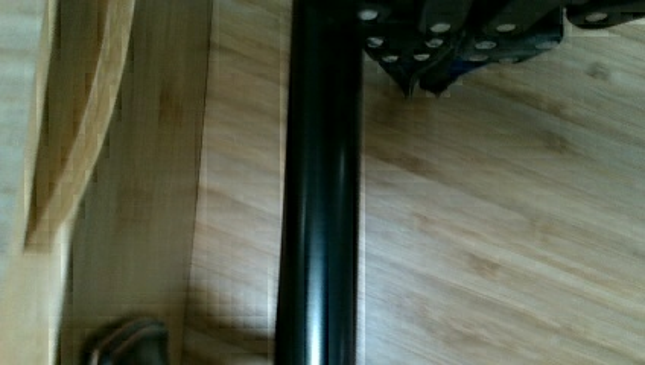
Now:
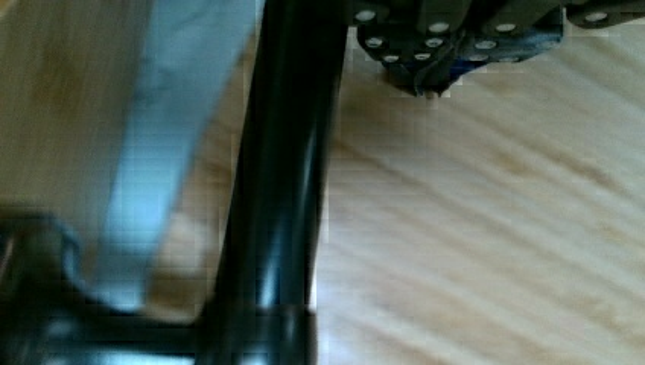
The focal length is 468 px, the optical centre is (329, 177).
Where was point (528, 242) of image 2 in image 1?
hidden
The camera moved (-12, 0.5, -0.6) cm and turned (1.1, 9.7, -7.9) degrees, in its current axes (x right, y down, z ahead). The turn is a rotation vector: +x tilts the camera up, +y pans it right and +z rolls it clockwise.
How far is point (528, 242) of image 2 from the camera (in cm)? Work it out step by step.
In image 1: hidden, so can't triangulate
Depth ~ 20.2 cm
